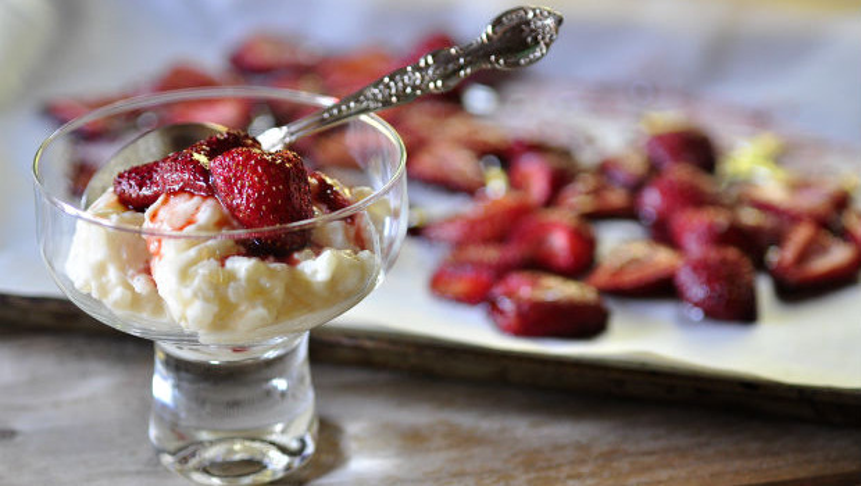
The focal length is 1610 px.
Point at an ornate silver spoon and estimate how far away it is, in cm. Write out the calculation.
Location: (389, 90)
Endpoints: (93, 178), (560, 24)
Size in the image = √((560 - 93)² + (178 - 24)²) = 492 px
Real size ≈ 12.2 cm
Distance = focal length × real size / size in the image = 1610 × 12.2 / 492 = 39.9 cm
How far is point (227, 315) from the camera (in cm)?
35.3
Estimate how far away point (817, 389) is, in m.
0.424
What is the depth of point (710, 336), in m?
0.459
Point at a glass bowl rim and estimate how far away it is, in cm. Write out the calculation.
Location: (221, 95)
Endpoints: (35, 156), (404, 158)
Size in the image = √((404 - 35)² + (158 - 156)²) = 369 px
Real size ≈ 9.5 cm
Distance = focal length × real size / size in the image = 1610 × 9.5 / 369 = 41.4 cm
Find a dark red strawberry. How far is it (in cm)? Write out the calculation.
Location: (546, 306)
Endpoints: (488, 297), (608, 314)
Size in the image = √((608 - 488)² + (314 - 297)²) = 121 px
Real size ≈ 3.5 cm
Distance = focal length × real size / size in the image = 1610 × 3.5 / 121 = 46.6 cm
